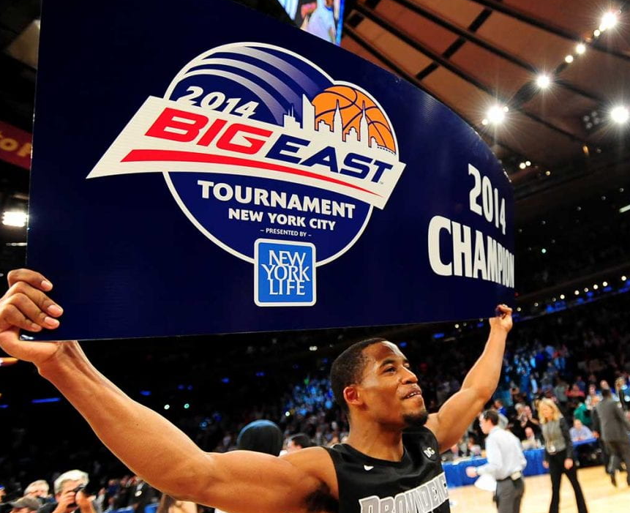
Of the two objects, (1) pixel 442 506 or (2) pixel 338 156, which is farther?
(1) pixel 442 506

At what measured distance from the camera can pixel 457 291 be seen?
5.70ft

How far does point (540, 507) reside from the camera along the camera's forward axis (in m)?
7.50

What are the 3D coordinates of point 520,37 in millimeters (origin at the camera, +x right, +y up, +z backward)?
(3901, 4142, -9540)

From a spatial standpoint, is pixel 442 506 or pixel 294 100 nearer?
pixel 294 100

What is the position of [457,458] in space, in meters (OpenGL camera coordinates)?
(3.29, -4.65, -11.40)

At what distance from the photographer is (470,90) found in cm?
1131

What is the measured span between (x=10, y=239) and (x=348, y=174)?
10.0 metres

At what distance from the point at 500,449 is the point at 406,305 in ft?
14.3

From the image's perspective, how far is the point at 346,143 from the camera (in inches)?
52.8

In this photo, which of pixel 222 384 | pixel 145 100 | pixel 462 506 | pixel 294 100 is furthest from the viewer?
pixel 222 384

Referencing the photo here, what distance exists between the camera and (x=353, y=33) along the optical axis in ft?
32.1

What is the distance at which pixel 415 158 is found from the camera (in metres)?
1.56

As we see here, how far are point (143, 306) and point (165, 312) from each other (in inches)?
1.8

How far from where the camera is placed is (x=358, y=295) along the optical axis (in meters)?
1.34

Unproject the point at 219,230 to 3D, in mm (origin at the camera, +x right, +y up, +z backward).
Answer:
(-206, 57, -1118)

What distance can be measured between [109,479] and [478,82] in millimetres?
15171

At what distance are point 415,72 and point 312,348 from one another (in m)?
12.2

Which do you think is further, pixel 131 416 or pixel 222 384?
pixel 222 384

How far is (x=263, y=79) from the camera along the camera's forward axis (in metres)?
1.22

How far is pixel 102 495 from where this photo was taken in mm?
12428

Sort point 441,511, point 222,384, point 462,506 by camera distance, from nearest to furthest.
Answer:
point 441,511, point 462,506, point 222,384

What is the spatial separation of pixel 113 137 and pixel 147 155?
2.7 inches
